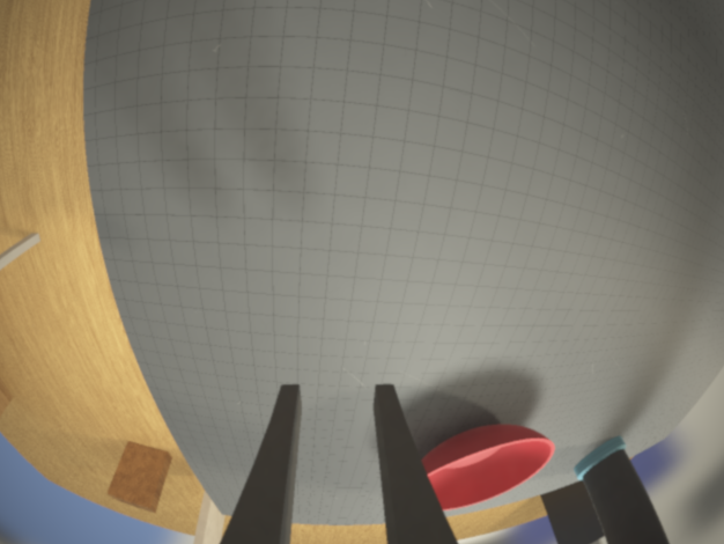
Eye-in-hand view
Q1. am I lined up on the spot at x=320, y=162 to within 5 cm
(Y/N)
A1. N

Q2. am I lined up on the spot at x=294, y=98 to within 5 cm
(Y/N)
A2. N

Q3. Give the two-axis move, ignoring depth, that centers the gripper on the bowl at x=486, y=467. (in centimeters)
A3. Right 13.9 cm / down 17.9 cm

